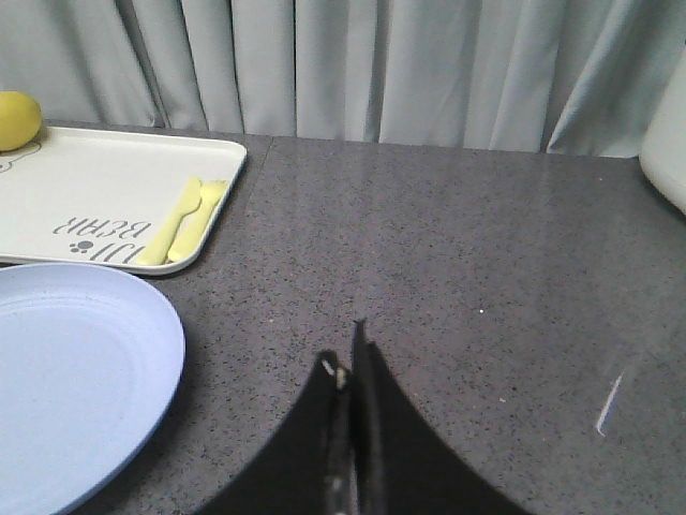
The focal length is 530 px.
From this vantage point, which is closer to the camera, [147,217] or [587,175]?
[147,217]

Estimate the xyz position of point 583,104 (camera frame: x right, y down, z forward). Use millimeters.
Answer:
(311, -179, 678)

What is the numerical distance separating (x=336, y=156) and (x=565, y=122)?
301 mm

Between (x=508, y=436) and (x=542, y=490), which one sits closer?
(x=542, y=490)

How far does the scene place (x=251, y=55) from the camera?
2.163 ft

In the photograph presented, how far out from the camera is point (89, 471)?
305 millimetres

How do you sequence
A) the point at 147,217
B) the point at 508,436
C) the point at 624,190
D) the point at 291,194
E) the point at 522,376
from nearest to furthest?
the point at 508,436, the point at 522,376, the point at 147,217, the point at 291,194, the point at 624,190

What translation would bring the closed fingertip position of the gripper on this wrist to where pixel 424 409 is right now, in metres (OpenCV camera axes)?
(0.054, 0.078, 0.240)

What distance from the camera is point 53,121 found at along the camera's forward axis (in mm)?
718

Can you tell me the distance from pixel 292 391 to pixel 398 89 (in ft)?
1.437

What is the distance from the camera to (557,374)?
387 millimetres

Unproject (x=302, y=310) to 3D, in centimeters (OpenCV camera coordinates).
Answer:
(-3.0, 5.3, 43.1)

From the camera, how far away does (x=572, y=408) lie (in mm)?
364

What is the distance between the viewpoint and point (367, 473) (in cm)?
7.7

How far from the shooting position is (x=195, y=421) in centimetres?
34.2

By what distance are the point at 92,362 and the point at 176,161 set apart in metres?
0.316

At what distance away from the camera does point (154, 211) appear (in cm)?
53.8

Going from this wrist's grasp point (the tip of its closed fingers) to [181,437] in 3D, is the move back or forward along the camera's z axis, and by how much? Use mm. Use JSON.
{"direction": "forward", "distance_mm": 216}

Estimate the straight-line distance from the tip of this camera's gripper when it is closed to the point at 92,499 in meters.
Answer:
0.255

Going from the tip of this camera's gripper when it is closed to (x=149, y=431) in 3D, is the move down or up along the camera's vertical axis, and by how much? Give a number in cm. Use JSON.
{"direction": "down", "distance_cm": 7.2}

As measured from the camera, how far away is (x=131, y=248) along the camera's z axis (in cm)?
48.5

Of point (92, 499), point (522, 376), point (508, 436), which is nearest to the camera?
point (92, 499)

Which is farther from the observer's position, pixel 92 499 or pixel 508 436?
pixel 508 436

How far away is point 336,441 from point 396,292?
14.90 inches

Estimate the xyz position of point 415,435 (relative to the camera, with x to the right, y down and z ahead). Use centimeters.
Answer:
(1.1, 2.8, 7.9)

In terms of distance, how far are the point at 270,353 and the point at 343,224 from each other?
189 mm

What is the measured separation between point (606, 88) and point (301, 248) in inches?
18.14
